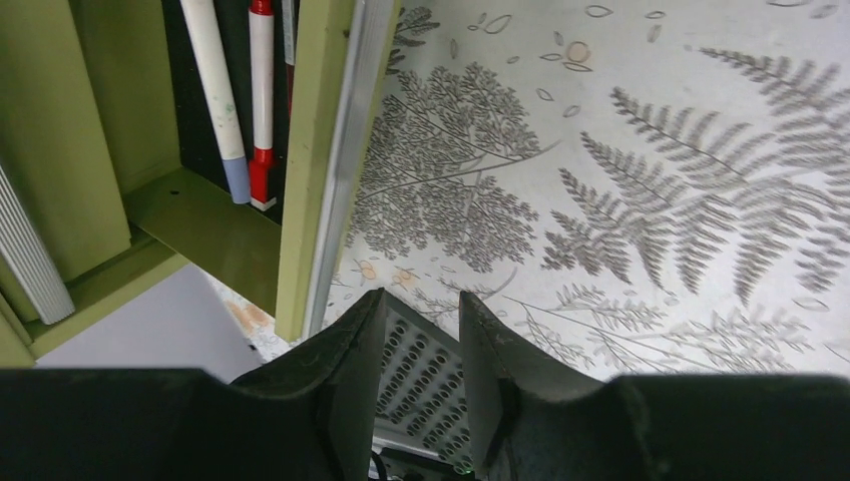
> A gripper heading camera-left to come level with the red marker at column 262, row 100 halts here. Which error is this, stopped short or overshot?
stopped short
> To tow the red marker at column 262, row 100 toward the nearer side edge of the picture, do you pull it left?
yes
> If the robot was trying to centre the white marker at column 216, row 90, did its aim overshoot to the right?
yes
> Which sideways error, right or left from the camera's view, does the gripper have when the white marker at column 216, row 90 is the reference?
right
